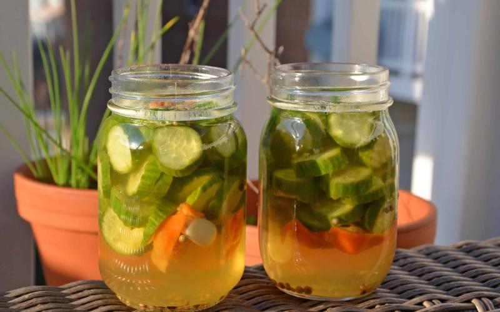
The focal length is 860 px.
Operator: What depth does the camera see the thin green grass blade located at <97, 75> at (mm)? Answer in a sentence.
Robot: The thin green grass blade located at <97, 75> sits 632 millimeters from the camera.
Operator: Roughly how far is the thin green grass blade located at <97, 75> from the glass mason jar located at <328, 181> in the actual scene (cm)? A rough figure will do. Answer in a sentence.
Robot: Between the thin green grass blade located at <97, 75> and the glass mason jar located at <328, 181>, the distance is 24 centimeters.
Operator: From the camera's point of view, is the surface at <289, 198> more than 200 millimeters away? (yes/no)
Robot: yes
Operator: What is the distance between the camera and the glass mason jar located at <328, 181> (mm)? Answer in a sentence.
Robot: The glass mason jar located at <328, 181> is at a depth of 457 millimeters.
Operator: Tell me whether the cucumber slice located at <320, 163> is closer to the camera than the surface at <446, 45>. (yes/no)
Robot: yes
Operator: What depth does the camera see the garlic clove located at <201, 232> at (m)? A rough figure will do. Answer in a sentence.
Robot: Along the camera's viewing axis, the garlic clove located at <201, 232> is 0.44 meters out.
